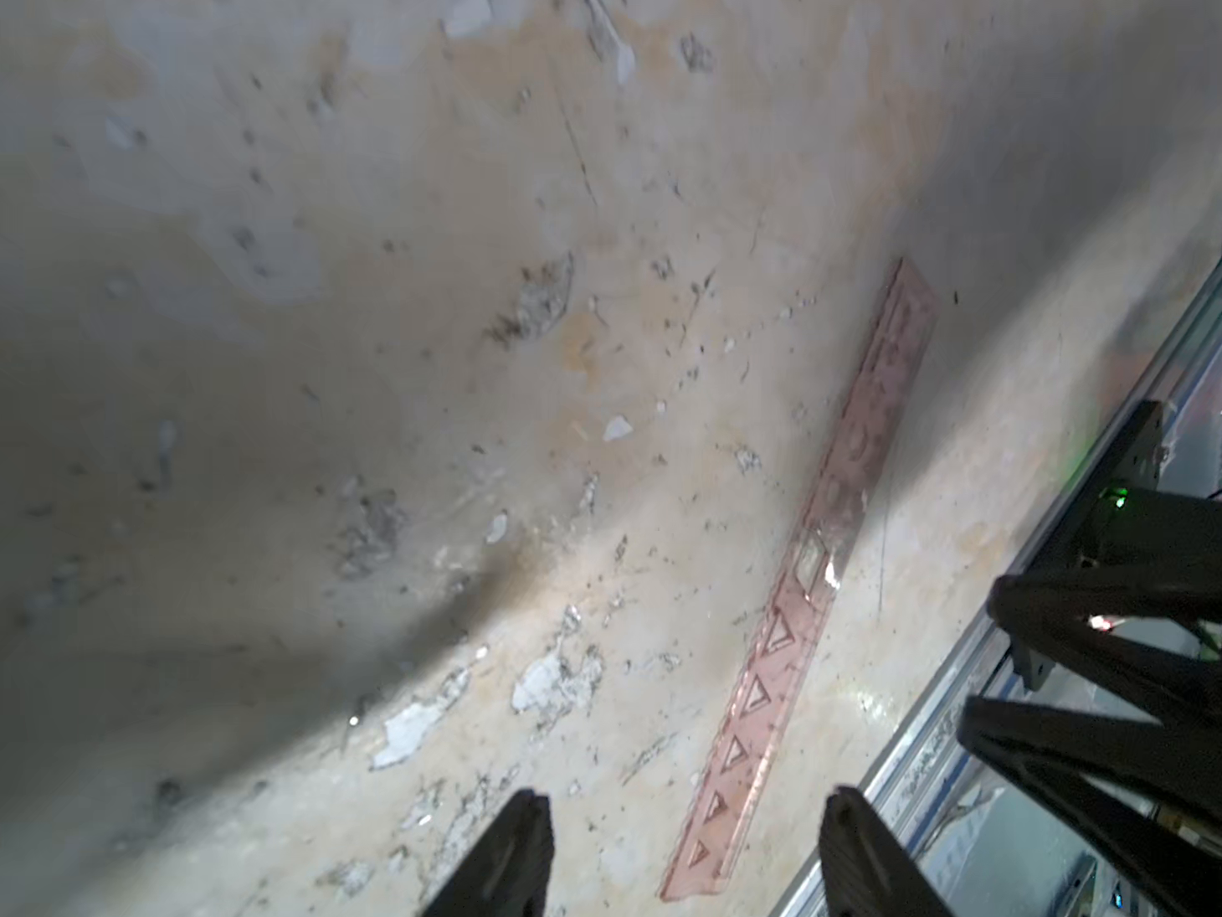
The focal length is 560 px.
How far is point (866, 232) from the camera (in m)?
0.18
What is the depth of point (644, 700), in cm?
15.6
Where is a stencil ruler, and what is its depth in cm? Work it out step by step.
Position in the image: (852, 464)
Edge pixels: (689, 895), (921, 276)
Size in the image = sqrt((921 - 689)**2 + (895 - 276)**2) = 661 px
Real size ~ 21.3 cm
Distance = focal length * real size / size in the image = 560 * 21.3 / 661 = 18.0 cm
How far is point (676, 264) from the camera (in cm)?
13.7
